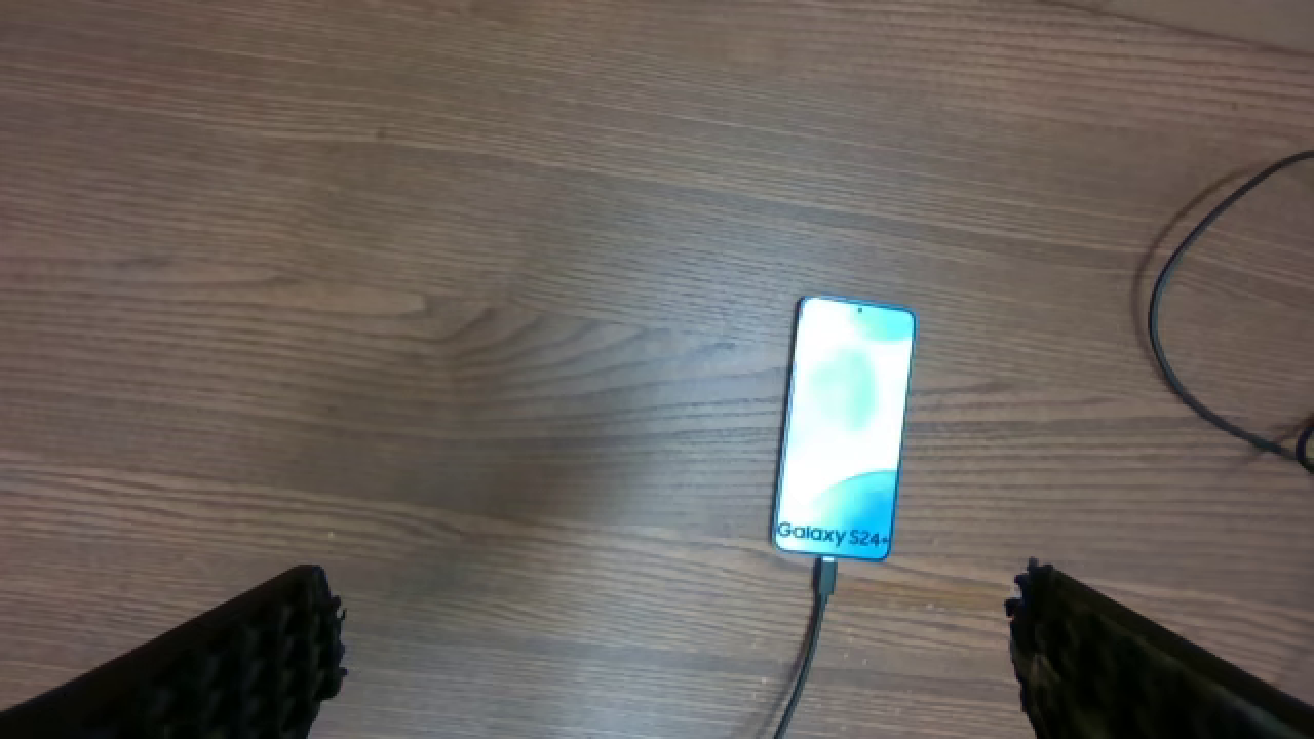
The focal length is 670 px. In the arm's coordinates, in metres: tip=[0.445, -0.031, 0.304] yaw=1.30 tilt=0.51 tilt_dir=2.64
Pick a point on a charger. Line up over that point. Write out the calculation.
Charger: pixel (824, 586)
Going straight down, the gripper lands at: (590, 448)
Gap right in the image ≈ 0.145 m
Gap up in the image ≈ -0.083 m
Image right, in the arm's axes = (cos(yaw), sin(yaw)) = (cos(1.30), sin(1.30)) = (0.267, 0.964)
Image up, in the arm's axes = (-sin(yaw), cos(yaw)) = (-0.964, 0.267)
Move = gap right × image right + gap up × image up = 0.145 × (0.267, 0.964) + (-0.083) × (-0.964, 0.267) = (0.119, 0.118) m
Target = tip + move = (0.445, -0.031) + (0.119, 0.118) = (0.564, 0.087) m
Distance to move = √(0.119² + 0.118²) = 0.168 m
Lined up before the move (within 0.02 m)? 0.168 ≥ 0.02, so no
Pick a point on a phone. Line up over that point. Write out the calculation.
Phone: pixel (842, 428)
Going straight down, the gripper lands at: (590, 448)
Gap right in the image ≈ 0.154 m
Gap up in the image ≈ 0.014 m
Image right, in the arm's axes = (cos(yaw), sin(yaw)) = (cos(1.30), sin(1.30)) = (0.267, 0.964)
Image up, in the arm's axes = (-sin(yaw), cos(yaw)) = (-0.964, 0.267)
Move = gap right × image right + gap up × image up = 0.154 × (0.267, 0.964) + 0.014 × (-0.964, 0.267) = (0.028, 0.152) m
Target = tip + move = (0.445, -0.031) + (0.028, 0.152) = (0.473, 0.121) m
Distance to move = √(0.028² + 0.152²) = 0.155 m
Lined up before the move (within 0.02 m)? 0.155 ≥ 0.02, so no
